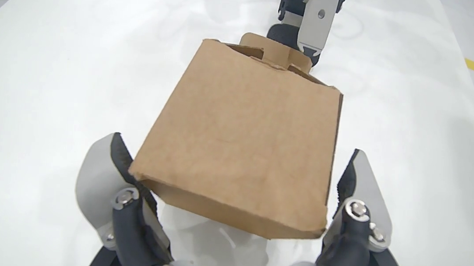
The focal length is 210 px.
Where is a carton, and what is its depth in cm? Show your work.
Pixel: (244, 144)
Endpoints: (166, 103), (333, 161)
Size in the image = sqrt((333 - 166)^2 + (161 - 103)^2) = 177 px
Real size: about 8.0 cm
Distance from the camera = focal length * real size / size in the image = 210 * 8.0 / 177 = 9.5 cm
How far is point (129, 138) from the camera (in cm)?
16.6
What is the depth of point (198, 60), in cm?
10.9
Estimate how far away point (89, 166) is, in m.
0.081
